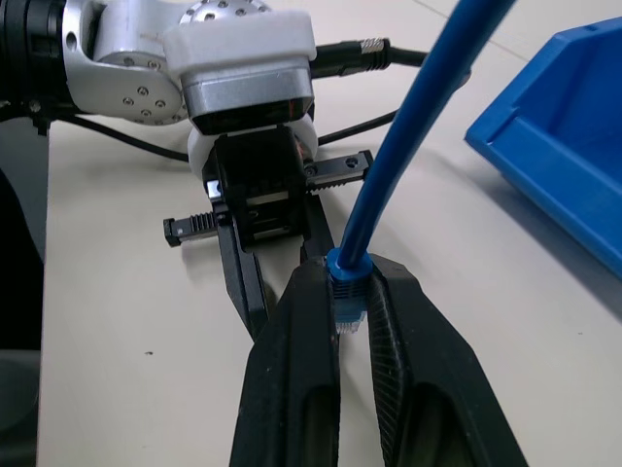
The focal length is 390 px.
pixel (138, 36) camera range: 0.170 m
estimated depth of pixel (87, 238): 0.207 m
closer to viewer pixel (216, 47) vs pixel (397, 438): pixel (397, 438)
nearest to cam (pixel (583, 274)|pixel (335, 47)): pixel (335, 47)
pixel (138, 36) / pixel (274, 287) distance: 0.130 m
